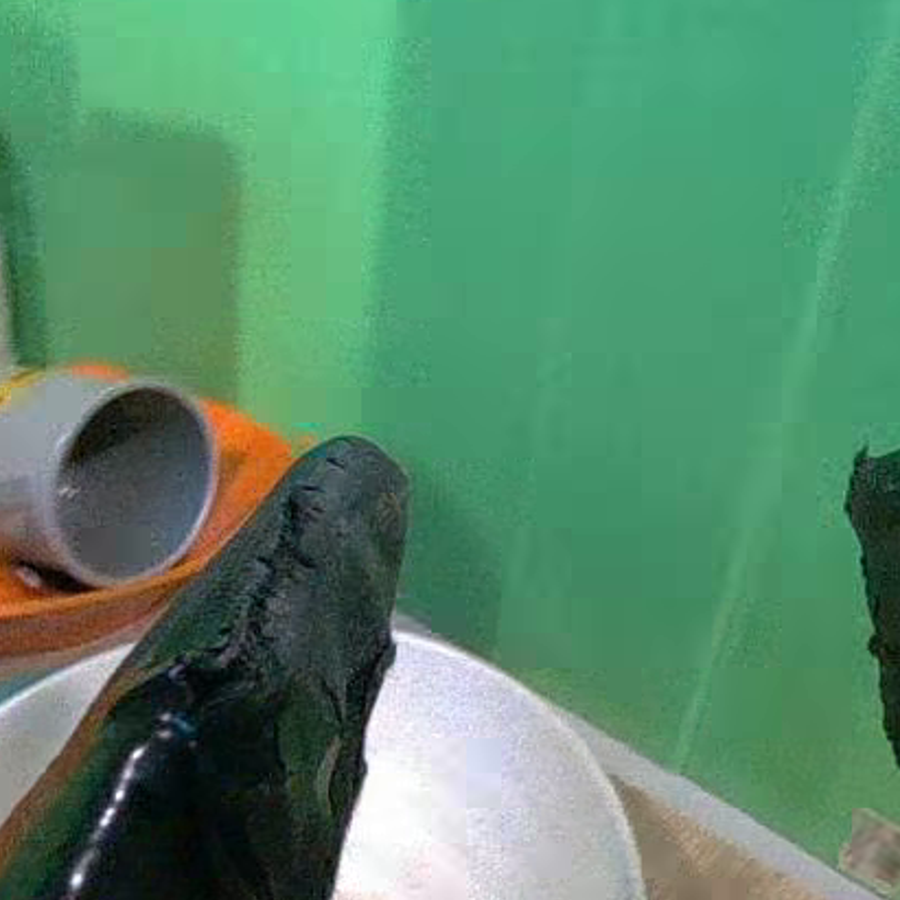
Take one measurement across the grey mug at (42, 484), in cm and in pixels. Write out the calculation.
Physical span ≈ 7.6 cm
Endpoints: (21, 562), (75, 368)
Span in pixels = √((75 - 21)² + (562 - 368)²) = 201 px
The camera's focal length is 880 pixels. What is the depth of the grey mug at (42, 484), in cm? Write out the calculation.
Distance = focal length · physical span / span in pixels = 880 · 7.6 / 201 = 33.3 cm
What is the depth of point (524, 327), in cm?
30.0
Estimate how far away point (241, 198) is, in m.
0.371
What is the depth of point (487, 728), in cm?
23.5
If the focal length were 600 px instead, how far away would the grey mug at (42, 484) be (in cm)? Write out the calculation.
Distance = focal length · physical span / span in pixels = 600 · 7.6 / 201 = 22.7 cm
